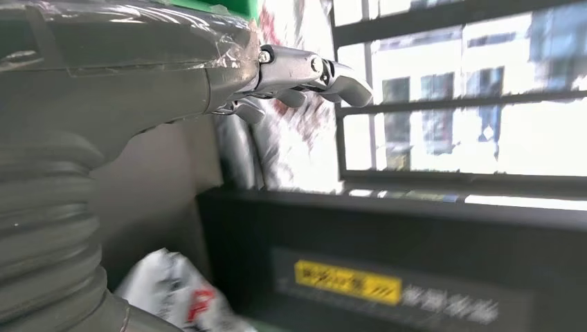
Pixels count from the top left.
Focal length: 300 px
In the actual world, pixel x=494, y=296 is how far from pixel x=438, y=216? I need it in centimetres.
6 cm
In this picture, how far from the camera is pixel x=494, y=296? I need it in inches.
7 in
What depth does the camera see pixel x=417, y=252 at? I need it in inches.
8 in
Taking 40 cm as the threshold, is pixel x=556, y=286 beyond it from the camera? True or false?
False
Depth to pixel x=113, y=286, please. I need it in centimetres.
21 cm
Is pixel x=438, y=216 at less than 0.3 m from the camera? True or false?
True
